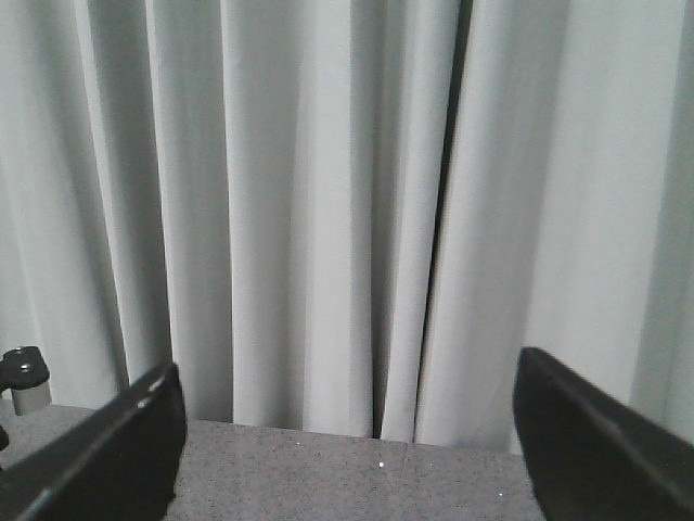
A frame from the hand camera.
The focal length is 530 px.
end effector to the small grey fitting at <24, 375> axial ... 8.9 in
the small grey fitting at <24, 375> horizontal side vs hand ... Left
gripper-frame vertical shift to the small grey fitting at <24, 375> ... Down 5.8 in
